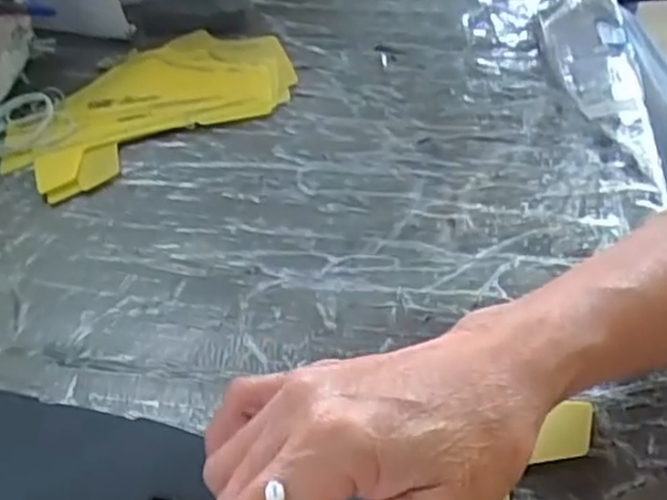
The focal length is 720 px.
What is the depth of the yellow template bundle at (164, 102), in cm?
53.8
